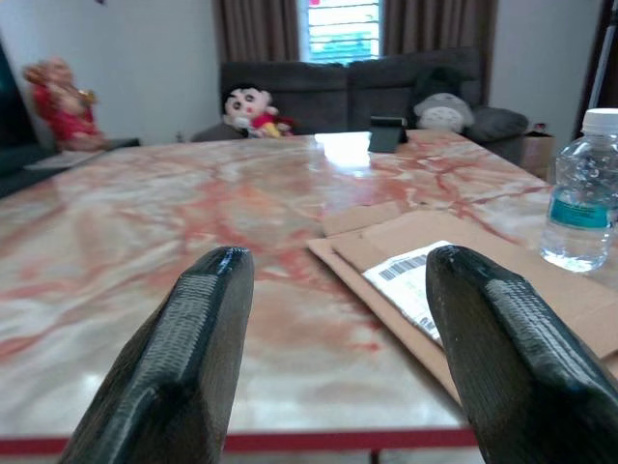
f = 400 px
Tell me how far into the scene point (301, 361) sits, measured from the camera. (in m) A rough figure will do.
0.27
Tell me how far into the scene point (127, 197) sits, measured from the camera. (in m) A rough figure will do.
0.66
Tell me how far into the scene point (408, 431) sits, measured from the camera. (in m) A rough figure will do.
0.22
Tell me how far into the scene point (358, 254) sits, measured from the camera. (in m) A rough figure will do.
0.39
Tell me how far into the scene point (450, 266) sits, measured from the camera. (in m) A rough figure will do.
0.09
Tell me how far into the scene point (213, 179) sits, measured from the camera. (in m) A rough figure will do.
0.73
